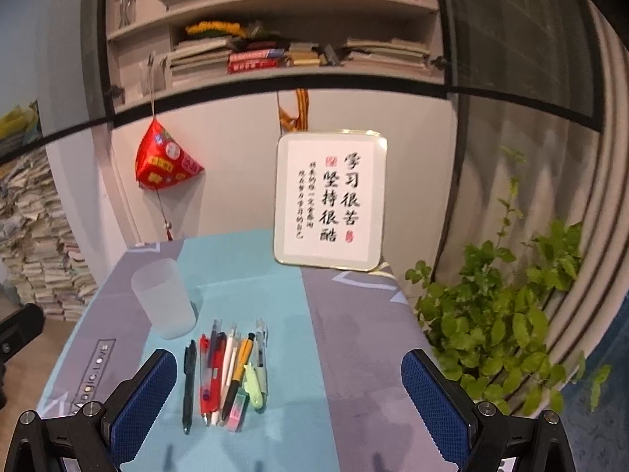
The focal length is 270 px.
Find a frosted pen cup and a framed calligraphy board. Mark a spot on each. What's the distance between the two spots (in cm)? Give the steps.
Frosted pen cup: at (166, 310), depth ~ 33.4 cm
Framed calligraphy board: at (330, 183), depth ~ 43.9 cm
Offset in the image plane ~ 30.8 cm
Depth offset = 43.9 - 33.4 = 10.5 cm
Distance = sqrt(offset in the image plane**2 + depth offset**2) = sqrt(30.8**2 + 10.5**2) = 32.5 cm
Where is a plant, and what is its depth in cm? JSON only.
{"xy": [485, 326], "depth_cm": 48.9}
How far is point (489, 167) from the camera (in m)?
0.619
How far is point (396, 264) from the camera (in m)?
0.928
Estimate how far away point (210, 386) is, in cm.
28.8
